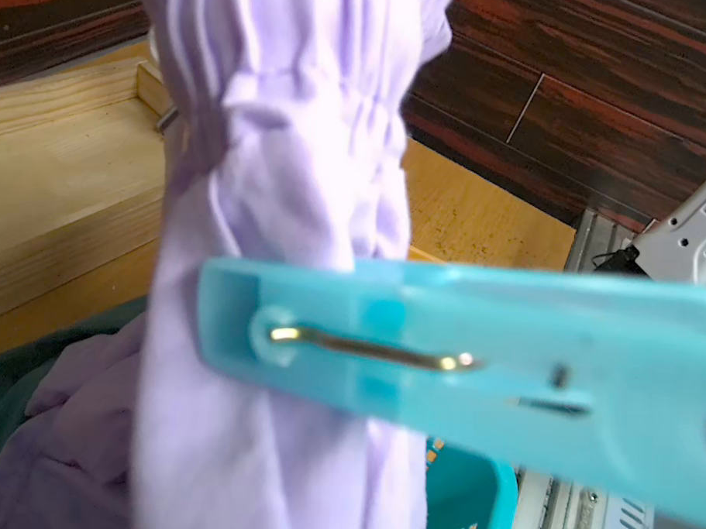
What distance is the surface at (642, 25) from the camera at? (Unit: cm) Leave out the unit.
65.1
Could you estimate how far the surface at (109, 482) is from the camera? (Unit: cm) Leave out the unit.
19.6
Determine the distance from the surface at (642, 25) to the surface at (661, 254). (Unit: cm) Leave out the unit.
33.7
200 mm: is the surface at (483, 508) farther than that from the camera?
yes
